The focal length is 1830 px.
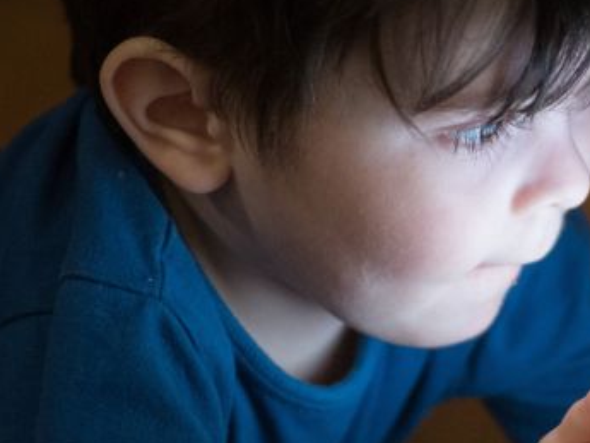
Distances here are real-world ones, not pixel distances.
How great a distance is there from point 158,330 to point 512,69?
154mm

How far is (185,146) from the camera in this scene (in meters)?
0.66

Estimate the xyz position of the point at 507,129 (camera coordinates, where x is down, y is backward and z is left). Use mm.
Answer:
(-31, -613, -71)

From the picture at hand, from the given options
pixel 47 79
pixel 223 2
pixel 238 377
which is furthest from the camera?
pixel 47 79

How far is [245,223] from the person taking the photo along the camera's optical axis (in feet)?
2.22

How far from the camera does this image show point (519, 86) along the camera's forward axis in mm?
584

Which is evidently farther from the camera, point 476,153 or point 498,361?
point 498,361

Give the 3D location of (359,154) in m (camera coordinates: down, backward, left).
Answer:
(-0.02, -0.62, -0.02)

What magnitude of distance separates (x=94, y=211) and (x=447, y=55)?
0.14 m

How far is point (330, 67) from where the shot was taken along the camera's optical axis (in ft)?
1.95

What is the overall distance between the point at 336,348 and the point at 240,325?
9 centimetres

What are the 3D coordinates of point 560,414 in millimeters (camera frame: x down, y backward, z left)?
(87, -822, -120)

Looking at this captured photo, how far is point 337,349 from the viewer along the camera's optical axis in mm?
774

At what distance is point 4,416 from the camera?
0.63 m

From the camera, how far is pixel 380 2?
57 cm

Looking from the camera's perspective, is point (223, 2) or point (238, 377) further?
point (238, 377)

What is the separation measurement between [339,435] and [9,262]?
181mm

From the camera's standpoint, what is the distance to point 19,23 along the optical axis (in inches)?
63.6

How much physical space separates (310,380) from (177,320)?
0.13 m

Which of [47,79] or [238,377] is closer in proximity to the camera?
[238,377]

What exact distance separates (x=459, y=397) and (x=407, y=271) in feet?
0.86

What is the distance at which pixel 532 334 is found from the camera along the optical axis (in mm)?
829

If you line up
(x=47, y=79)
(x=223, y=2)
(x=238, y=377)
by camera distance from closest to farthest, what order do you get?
1. (x=223, y=2)
2. (x=238, y=377)
3. (x=47, y=79)
